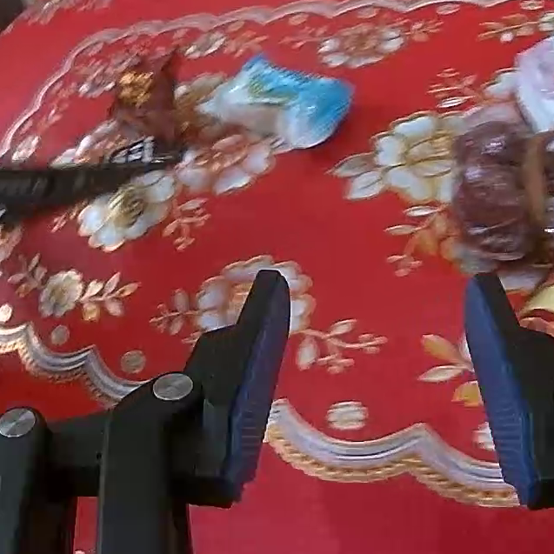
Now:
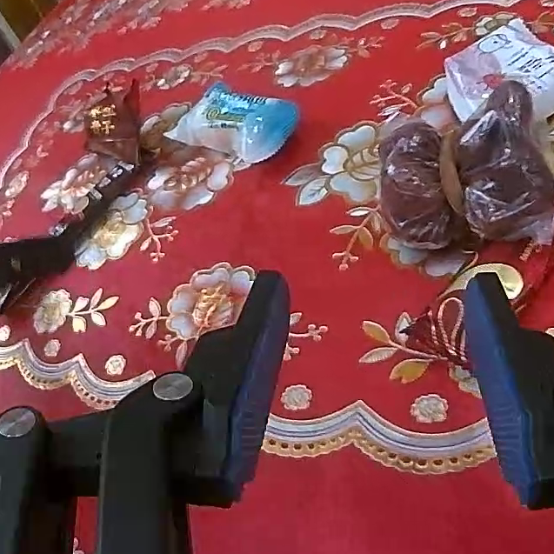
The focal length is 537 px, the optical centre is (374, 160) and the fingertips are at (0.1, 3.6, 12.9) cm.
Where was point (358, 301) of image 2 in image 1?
[418, 311]
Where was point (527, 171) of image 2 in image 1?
out of view
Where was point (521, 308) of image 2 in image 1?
out of view
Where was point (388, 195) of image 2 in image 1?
[464, 198]
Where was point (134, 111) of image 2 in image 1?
[172, 81]
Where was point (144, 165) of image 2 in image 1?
[176, 140]
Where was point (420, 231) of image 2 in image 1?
[498, 241]
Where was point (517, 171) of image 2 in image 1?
out of view
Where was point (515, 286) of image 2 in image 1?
out of view
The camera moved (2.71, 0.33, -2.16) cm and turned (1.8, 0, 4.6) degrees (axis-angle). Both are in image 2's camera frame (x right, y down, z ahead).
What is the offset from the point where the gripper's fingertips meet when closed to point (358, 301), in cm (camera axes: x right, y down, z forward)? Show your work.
Match in image 1: (418, 311)
Lens distortion: small
With the camera's turn undone = (418, 311) rotated by (-1.8, 0, -4.6) degrees = (431, 325)
Disparity in x = 431 - 358 = 73 px
Pixels from centre = 431 - 374 = 57 px
Depth = (focal length * move right - pixels from centre * move ahead) / disparity = (537 * 2.71 - 57 * (-2.16)) / 73 = (1455.27 - (-123.12)) / 73 = 1578.39 / 73 = 21.6 cm
Right of the camera = (x - centre x) * depth / focal length = (358 - 374) * 21.6 / 537 = -0.6 cm
Down from the camera = (y - centre y) * depth / focal length = (301 - 160) * 21.6 / 537 = 5.7 cm
From the fingertips = (right, down, depth) - fingertips = (-0.6, 5.7, 21.6) - (0.1, 3.6, 12.9) = (-0.7, 2.1, 8.7) cm
Between the fingers? no
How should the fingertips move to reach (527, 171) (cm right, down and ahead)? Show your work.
Match in image 1: out of view, so can't triangulate
Estimated depth: about 17.9 cm
Right of the camera = (x - centre x) * depth / focal length = (527 - 374) * 17.9 / 537 = 5.1 cm
Down from the camera = (y - centre y) * depth / focal length = (171 - 160) * 17.9 / 537 = 0.4 cm
From the fingertips = (right, down, depth) - fingertips = (5.1, 0.4, 17.9) - (0.1, 3.6, 12.9) = (5.0, -3.2, 5.0) cm
Between the fingers? no
